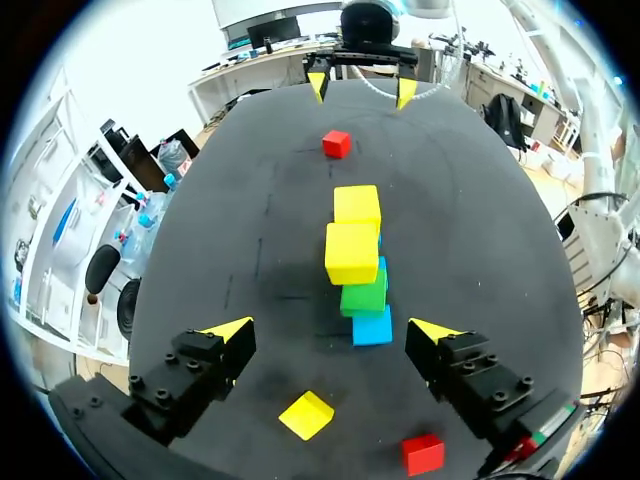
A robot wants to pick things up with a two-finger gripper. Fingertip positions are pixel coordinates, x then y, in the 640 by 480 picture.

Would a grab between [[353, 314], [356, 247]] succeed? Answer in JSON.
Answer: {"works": false, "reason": "finger_hits_object"}

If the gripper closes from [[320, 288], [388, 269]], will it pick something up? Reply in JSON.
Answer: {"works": true}

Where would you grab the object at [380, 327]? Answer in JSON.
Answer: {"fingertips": [[314, 277], [391, 264]]}

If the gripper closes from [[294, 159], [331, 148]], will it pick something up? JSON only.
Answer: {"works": false, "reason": "finger_hits_object"}

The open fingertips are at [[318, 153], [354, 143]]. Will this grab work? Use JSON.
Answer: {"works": true}

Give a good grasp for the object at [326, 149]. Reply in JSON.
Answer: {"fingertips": [[319, 143], [356, 155]]}

